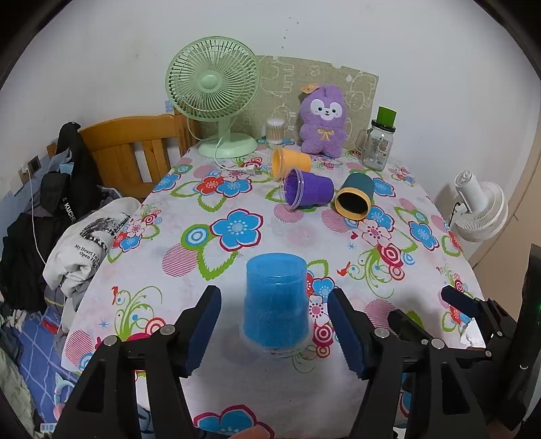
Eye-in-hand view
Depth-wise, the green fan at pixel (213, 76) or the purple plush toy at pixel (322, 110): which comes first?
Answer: The green fan
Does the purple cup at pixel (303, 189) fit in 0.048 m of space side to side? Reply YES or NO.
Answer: NO
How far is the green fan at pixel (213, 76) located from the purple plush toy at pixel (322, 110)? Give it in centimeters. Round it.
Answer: 31 cm
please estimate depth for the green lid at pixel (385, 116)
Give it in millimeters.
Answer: 426 mm
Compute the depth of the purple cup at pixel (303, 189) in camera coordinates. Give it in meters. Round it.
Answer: 0.33 m
